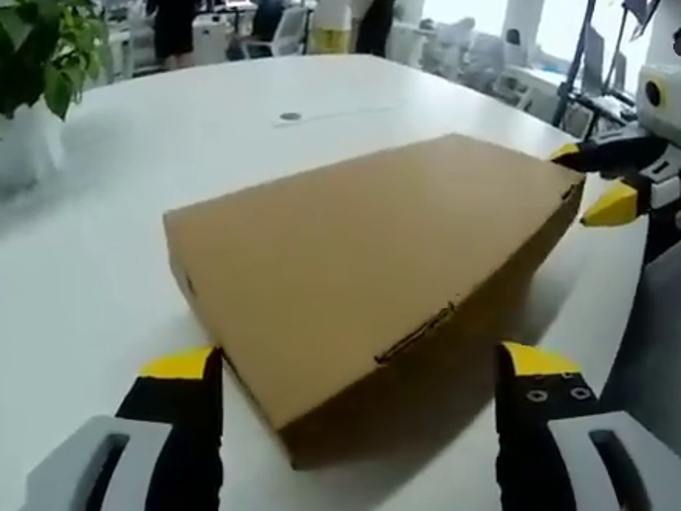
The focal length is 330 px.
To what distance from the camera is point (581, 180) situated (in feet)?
0.697

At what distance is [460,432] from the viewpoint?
0.188m

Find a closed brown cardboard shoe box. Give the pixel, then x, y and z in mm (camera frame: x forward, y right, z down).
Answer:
(372, 248), at (159, 15, -3)

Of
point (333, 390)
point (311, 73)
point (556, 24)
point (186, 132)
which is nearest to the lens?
point (333, 390)

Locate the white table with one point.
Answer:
[23, 287]

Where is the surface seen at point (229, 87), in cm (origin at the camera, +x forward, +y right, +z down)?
(68.3, -27.6, -39.5)

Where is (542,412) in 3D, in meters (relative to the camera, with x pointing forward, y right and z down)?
(0.069, 0.053, 0.045)

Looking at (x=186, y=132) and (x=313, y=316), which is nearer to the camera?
(x=313, y=316)

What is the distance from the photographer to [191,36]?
2.061 m

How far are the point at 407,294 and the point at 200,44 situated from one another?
10.195 feet

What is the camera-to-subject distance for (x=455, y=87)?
0.900 m

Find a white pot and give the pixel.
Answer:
(27,149)

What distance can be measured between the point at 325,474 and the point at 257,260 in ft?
0.442

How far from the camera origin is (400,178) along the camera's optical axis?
21.9 cm

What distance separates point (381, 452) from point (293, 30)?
3175 millimetres

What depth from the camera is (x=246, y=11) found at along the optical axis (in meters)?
2.375

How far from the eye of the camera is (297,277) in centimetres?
14.4

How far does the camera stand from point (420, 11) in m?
4.222

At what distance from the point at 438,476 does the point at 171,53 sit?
2.952 metres

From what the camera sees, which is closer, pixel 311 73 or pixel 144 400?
pixel 144 400
